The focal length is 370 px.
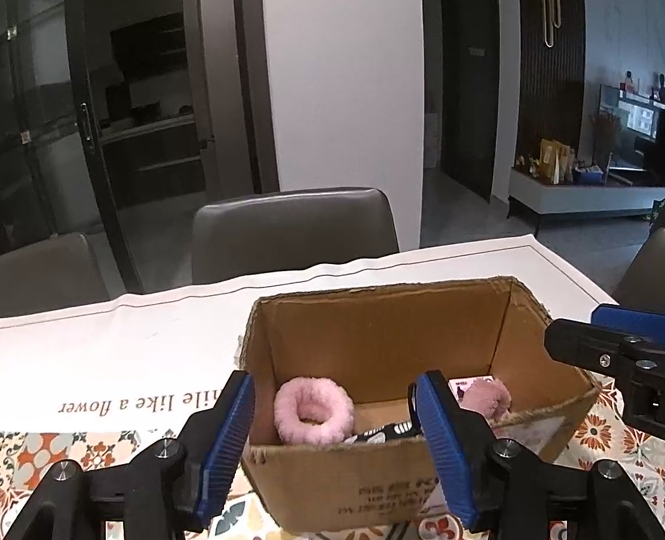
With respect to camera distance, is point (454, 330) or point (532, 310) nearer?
point (532, 310)

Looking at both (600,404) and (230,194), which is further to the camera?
(230,194)

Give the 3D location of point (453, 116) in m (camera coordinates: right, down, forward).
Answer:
(1.125, -1.453, 3.109)

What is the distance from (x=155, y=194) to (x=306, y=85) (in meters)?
2.388

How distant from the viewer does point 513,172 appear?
230.6 centimetres

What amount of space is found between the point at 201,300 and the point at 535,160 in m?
2.406

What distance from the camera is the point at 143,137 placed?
9.139 ft

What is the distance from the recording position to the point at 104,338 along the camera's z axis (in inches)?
19.19

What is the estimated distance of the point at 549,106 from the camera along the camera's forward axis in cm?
213.0

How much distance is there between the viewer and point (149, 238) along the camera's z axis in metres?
2.462

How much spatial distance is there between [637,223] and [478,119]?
1.763 meters

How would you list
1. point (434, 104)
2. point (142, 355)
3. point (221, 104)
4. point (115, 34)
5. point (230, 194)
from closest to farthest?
1. point (142, 355)
2. point (221, 104)
3. point (230, 194)
4. point (115, 34)
5. point (434, 104)

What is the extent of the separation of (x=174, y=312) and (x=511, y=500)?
56.1 cm

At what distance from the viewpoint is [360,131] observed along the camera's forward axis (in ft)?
4.335

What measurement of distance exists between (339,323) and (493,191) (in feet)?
9.135

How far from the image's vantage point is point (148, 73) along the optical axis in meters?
2.740

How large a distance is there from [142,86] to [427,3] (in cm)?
281.1

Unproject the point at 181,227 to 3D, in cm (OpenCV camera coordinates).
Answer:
(-113.1, -32.2, 258.2)

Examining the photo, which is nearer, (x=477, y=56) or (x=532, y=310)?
(x=532, y=310)

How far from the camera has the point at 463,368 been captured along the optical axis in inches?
13.80

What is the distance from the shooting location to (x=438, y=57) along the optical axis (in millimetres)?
3020

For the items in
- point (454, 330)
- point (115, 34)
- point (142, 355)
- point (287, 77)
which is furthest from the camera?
point (115, 34)

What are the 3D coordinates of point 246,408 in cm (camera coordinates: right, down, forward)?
(-2.7, 4.4, 10.8)
